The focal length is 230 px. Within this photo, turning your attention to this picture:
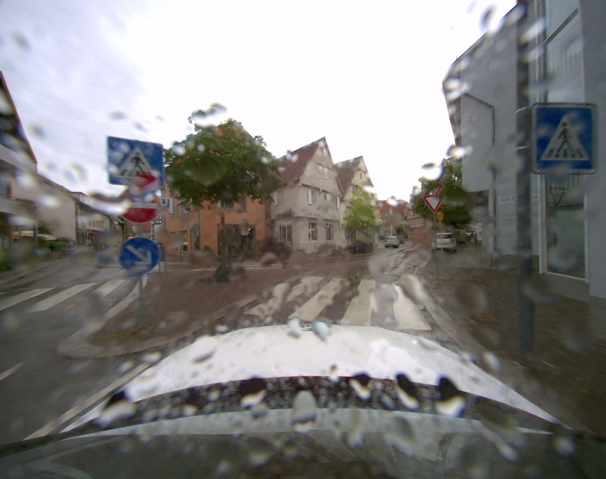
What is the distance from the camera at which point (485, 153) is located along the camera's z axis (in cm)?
306

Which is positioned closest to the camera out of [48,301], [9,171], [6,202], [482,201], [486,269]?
[48,301]

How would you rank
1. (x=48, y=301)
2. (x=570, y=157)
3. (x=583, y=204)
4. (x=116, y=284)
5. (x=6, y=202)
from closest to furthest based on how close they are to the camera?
(x=570, y=157) → (x=583, y=204) → (x=48, y=301) → (x=116, y=284) → (x=6, y=202)

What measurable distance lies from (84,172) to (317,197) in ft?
65.8

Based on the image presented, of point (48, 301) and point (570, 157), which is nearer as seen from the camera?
point (570, 157)

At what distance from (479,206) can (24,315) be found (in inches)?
790

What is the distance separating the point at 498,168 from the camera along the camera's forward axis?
9.63 ft

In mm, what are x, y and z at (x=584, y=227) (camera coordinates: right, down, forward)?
(4630, -172, 3785)

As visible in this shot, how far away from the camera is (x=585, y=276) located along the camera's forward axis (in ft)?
12.5

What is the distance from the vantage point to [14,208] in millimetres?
16498

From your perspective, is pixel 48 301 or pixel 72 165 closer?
pixel 72 165

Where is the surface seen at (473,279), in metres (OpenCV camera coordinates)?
(5.63, 1.40, 7.69)

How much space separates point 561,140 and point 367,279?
6364 mm

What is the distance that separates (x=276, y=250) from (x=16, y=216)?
20.1 meters

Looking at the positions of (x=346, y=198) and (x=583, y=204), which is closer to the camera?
(x=583, y=204)

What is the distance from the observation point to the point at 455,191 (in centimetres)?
854

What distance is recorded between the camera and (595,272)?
11.9 feet

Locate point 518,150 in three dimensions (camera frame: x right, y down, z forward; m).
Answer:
(2.57, -1.05, 2.76)

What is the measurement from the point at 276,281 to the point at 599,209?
735 cm

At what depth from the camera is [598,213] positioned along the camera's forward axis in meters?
3.58

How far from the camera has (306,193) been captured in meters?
21.2

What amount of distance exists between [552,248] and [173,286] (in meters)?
8.96

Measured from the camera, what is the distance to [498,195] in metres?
9.73
